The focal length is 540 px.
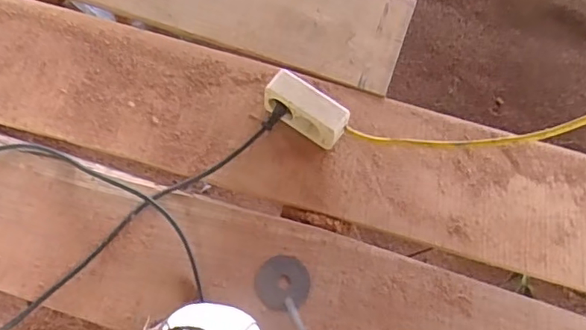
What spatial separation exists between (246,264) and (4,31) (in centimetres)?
47.9

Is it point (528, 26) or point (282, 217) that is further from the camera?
point (528, 26)

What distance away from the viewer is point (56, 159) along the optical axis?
2.187 ft

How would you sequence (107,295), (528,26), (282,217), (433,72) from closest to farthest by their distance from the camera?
(107,295) < (282,217) < (433,72) < (528,26)

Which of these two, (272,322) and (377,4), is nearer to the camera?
(272,322)

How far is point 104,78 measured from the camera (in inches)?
28.76

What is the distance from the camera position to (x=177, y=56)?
2.487 feet

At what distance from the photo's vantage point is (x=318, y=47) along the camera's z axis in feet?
2.584

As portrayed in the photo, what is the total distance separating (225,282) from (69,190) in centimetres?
22.2

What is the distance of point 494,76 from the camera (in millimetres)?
2056

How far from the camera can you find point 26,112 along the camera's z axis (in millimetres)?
702

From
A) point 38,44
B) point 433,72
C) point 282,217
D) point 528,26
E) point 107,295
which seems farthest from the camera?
point 528,26

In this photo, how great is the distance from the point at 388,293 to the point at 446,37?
170.1 centimetres

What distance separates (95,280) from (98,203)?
9.4 cm

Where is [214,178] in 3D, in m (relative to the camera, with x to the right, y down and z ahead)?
(-0.099, 0.017, 0.675)

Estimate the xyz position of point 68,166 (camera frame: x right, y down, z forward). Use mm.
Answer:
(-277, 2, 663)

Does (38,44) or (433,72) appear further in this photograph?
(433,72)

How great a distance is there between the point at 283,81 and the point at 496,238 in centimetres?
33.8

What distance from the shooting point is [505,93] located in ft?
6.594

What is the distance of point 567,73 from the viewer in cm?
207.4

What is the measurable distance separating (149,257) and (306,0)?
45.8cm

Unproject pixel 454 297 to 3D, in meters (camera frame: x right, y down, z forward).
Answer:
(0.193, 0.159, 0.642)

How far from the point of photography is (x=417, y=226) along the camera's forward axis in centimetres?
67.9
